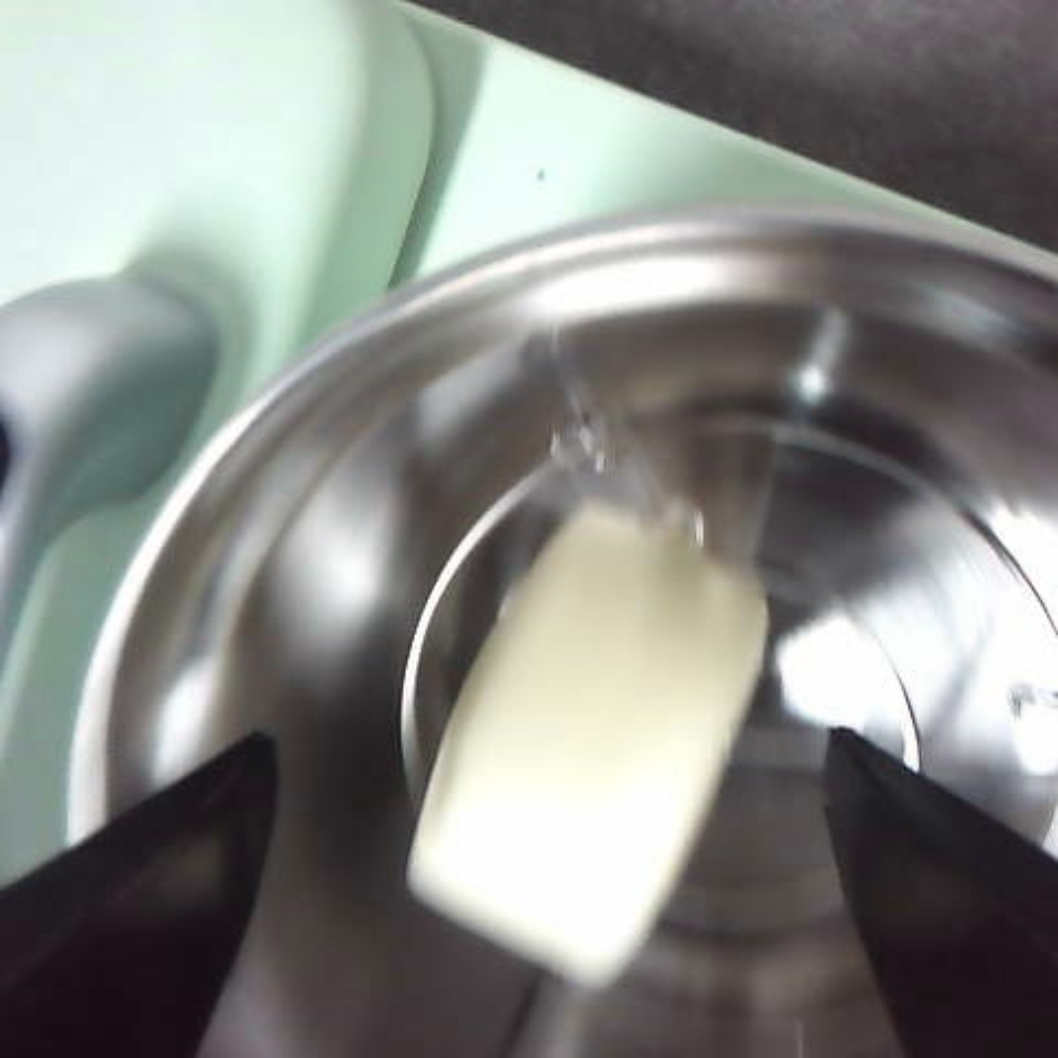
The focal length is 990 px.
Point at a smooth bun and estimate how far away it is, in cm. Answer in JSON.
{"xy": [596, 730], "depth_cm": 12.0}
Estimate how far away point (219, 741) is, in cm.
12.6
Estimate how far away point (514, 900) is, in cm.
12.0
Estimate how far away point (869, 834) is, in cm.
10.6
